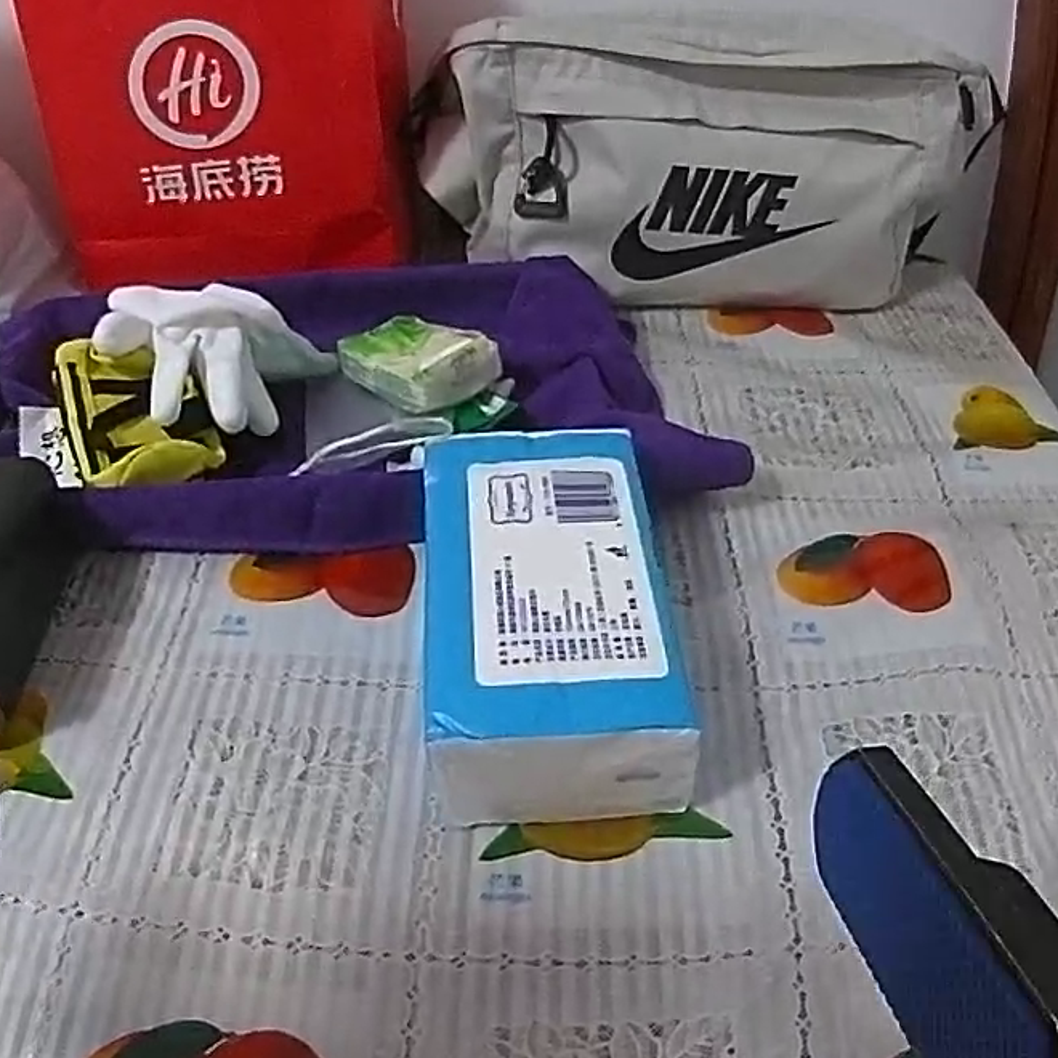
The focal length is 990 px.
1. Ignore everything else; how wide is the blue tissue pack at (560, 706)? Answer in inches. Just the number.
3.5
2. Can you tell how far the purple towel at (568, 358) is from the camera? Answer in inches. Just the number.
20.4
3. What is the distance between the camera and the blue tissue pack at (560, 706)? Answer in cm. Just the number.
30.8
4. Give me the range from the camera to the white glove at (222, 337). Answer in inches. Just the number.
19.7
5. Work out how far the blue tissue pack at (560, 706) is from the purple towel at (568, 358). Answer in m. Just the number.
0.252
